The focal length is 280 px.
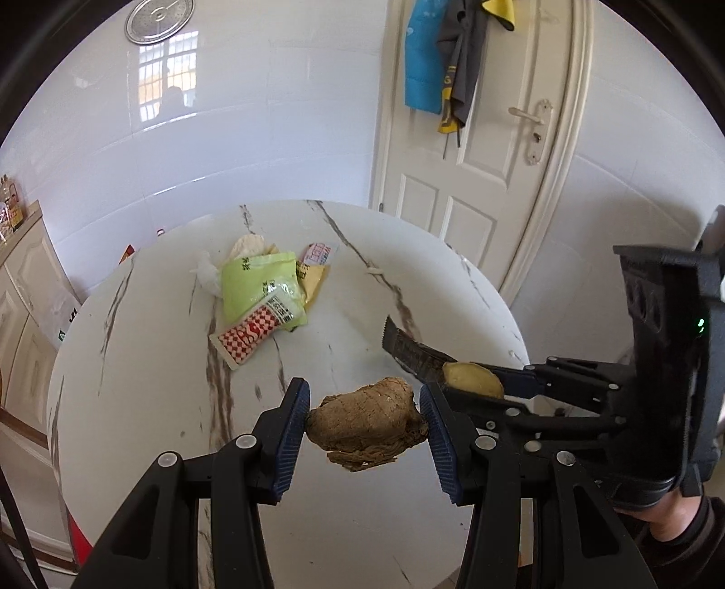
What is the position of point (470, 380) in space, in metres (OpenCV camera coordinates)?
(0.056, 0.034, 0.142)

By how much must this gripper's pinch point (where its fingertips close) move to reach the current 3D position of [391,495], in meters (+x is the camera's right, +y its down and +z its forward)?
(0.016, 0.075, 0.019)

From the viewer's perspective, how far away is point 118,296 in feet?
0.86

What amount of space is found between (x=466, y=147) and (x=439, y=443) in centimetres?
104.3

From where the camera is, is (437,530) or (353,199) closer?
(437,530)

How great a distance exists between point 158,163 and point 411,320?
105.3 cm

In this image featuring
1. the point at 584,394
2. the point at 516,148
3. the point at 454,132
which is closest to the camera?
the point at 584,394

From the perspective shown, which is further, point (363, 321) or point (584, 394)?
point (363, 321)

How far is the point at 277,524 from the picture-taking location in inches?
5.12

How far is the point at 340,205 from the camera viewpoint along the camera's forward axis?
1.423 feet

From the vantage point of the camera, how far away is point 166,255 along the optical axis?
1.060 feet

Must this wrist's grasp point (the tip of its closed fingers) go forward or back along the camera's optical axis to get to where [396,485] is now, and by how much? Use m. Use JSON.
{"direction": "forward", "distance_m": 0.024}

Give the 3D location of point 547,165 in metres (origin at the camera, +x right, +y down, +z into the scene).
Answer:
(0.531, -0.438, 0.625)

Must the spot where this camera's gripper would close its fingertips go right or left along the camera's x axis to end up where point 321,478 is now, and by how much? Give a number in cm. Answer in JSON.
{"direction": "left", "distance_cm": 2.7}

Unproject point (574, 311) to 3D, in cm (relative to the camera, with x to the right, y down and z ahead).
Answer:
(66.5, -1.3, 73.1)

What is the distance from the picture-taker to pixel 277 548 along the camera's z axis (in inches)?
4.69

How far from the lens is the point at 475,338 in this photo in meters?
0.25

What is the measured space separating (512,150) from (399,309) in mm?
794

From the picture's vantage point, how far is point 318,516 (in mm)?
137

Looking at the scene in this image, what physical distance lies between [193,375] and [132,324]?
12.1 cm

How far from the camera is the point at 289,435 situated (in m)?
0.09

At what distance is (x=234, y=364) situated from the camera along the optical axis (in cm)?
21.4

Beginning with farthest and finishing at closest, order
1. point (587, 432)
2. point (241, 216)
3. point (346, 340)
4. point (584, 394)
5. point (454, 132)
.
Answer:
point (454, 132), point (241, 216), point (346, 340), point (584, 394), point (587, 432)

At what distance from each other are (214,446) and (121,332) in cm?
18.4

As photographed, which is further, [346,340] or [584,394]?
[346,340]

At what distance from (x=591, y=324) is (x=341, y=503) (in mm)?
904

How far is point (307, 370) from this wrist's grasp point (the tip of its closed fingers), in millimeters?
98
